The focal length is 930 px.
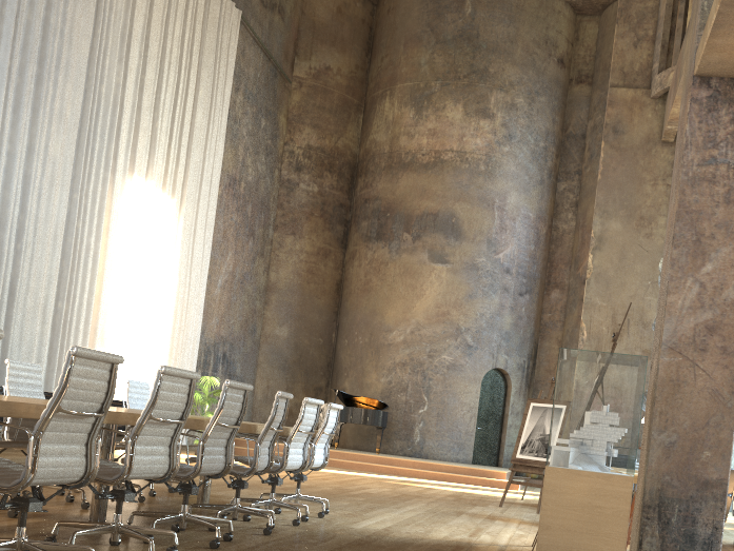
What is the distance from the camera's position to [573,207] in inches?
903

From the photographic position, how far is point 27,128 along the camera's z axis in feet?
40.9

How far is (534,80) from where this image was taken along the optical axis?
22411mm

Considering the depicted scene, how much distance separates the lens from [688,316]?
708 cm

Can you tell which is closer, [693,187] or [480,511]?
[693,187]

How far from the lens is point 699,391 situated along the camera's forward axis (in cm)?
695

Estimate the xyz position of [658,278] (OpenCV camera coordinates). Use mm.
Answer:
(4394, 46, 13966)

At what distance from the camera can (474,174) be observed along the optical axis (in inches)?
853

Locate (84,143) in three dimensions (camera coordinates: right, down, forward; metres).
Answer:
(-3.99, -1.82, 13.67)

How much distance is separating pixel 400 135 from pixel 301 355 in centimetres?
569

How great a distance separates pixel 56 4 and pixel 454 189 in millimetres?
10736

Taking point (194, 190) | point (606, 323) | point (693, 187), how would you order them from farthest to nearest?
point (194, 190) > point (606, 323) > point (693, 187)

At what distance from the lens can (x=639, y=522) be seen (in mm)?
6885

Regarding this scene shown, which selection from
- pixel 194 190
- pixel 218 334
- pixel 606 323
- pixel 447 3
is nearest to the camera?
pixel 606 323

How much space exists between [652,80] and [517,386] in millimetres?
9003

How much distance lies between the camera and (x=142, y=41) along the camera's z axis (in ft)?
50.3

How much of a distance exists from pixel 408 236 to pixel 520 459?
10.0 m

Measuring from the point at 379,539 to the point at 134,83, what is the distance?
34.0ft

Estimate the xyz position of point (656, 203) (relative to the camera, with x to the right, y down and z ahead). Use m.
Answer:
(4.38, -1.07, 14.18)

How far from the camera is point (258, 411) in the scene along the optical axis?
21895 mm

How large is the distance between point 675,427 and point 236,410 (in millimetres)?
3397

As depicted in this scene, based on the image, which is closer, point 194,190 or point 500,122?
point 194,190

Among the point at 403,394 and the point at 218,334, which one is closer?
the point at 218,334
